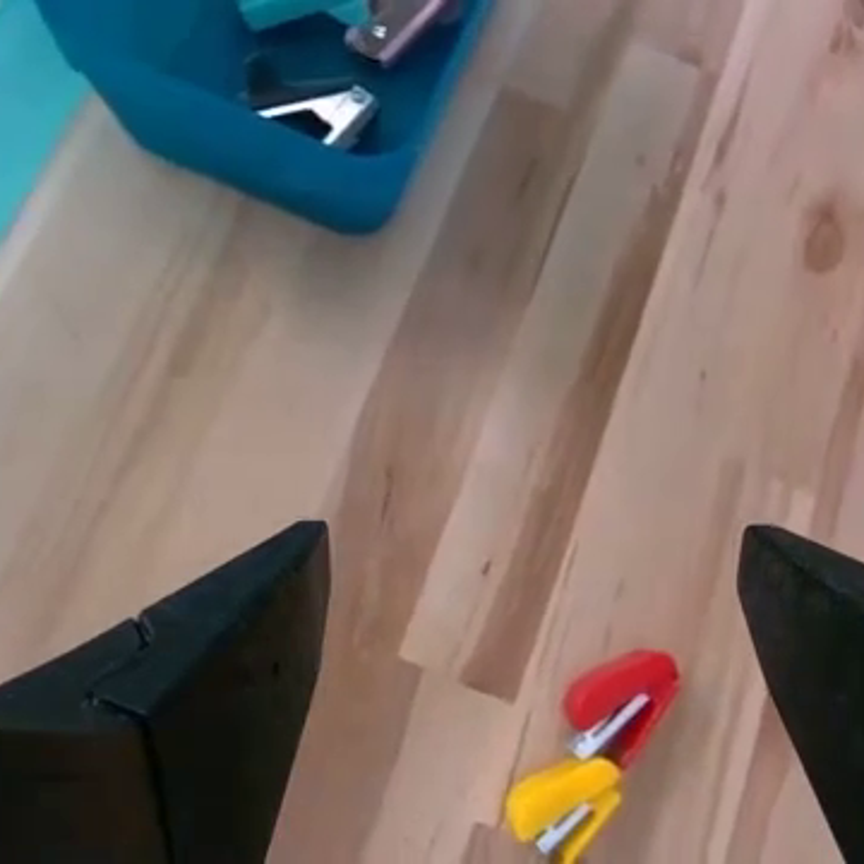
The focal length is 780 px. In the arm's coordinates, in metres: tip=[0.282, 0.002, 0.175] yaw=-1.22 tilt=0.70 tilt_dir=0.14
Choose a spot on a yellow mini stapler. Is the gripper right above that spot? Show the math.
Yellow mini stapler: at (562, 802)
Spot straight below the gripper: (414, 655)
Offset right in the picture ≈ 0.048 m
Offset up in the picture ≈ -0.047 m
Picture right, in the arm's axes = (cos(yaw), sin(yaw)) = (cos(-1.22), sin(-1.22)) = (0.344, -0.939)
Picture up, in the arm's axes = (-sin(yaw), cos(yaw)) = (0.939, 0.344)
Move = offset right × picture right + offset up × picture up = 0.048 × (0.344, -0.939) + (-0.047) × (0.939, 0.344) = (-0.028, -0.061) m
New position = tip + move = (0.282, 0.002) + (-0.028, -0.061) = (0.254, -0.059) m
Distance to move = √((-0.028)² + (-0.061)²) = 0.067 m
Lined up (within 0.02 m)? 0.067 ≥ 0.02, so no
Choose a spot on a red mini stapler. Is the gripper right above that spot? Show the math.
Red mini stapler: at (620, 697)
Spot straight below the gripper: (414, 655)
Offset right in the picture ≈ 0.068 m
Offset up in the picture ≈ -0.014 m
Picture right, in the arm's axes = (cos(yaw), sin(yaw)) = (cos(-1.22), sin(-1.22)) = (0.344, -0.939)
Picture up, in the arm's axes = (-sin(yaw), cos(yaw)) = (0.939, 0.344)
Move = offset right × picture right + offset up × picture up = 0.068 × (0.344, -0.939) + (-0.014) × (0.939, 0.344) = (0.010, -0.069) m
New position = tip + move = (0.282, 0.002) + (0.010, -0.069) = (0.292, -0.067) m
Distance to move = √(0.010² + (-0.069)²) = 0.070 m
Lined up (within 0.02 m)? 0.070 ≥ 0.02, so no
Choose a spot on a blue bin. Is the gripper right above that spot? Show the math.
Blue bin: at (162, 80)
Spot straight below the gripper: (414, 655)
Offset right in the picture ≈ -0.089 m
Offset up in the picture ≈ 0.161 m
Picture right, in the arm's axes = (cos(yaw), sin(yaw)) = (cos(-1.22), sin(-1.22)) = (0.344, -0.939)
Picture up, in the arm's axes = (-sin(yaw), cos(yaw)) = (0.939, 0.344)
Move = offset right × picture right + offset up × picture up = -0.089 × (0.344, -0.939) + 0.161 × (0.939, 0.344) = (0.121, 0.139) m
New position = tip + move = (0.282, 0.002) + (0.121, 0.139) = (0.403, 0.141) m
Distance to move = √(0.121² + 0.139²) = 0.184 m
Lined up (within 0.02 m)? 0.184 ≥ 0.02, so no
